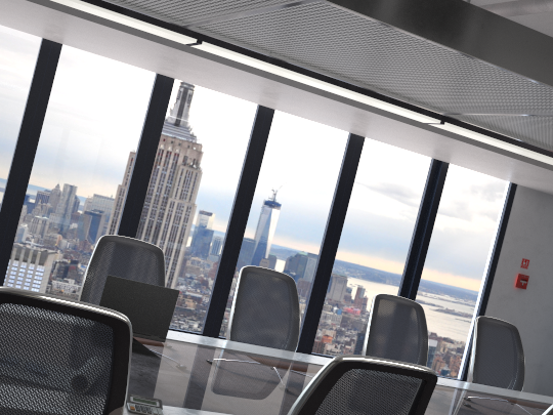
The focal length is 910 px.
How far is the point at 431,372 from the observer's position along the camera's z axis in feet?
9.24

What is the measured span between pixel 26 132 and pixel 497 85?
17.4ft

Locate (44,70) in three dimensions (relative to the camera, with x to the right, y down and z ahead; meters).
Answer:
(-2.14, -1.27, 8.33)

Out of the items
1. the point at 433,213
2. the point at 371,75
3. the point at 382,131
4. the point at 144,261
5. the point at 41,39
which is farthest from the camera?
the point at 433,213

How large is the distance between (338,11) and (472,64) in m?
0.69

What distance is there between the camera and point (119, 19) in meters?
5.66

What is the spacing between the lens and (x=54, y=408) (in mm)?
2506

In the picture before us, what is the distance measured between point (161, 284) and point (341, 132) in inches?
196

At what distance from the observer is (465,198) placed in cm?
1065

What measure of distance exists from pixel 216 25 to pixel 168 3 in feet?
1.02

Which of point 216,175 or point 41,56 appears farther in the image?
point 216,175

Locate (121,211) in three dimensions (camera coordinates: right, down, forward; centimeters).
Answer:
(-152, 4, 882)

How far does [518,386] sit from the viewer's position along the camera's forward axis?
650 centimetres

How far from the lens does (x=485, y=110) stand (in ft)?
16.0

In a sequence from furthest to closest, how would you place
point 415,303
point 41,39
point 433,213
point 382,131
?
point 433,213, point 382,131, point 41,39, point 415,303

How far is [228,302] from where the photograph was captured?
9.47m

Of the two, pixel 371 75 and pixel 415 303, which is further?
pixel 415 303

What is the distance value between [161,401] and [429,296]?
25.4ft

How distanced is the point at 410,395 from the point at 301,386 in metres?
1.41

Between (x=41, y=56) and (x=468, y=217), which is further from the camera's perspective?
(x=468, y=217)

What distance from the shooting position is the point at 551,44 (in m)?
3.79

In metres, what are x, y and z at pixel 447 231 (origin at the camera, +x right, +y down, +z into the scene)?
(1.97, 0.27, 10.58)

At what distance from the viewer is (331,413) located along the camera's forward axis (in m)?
2.85
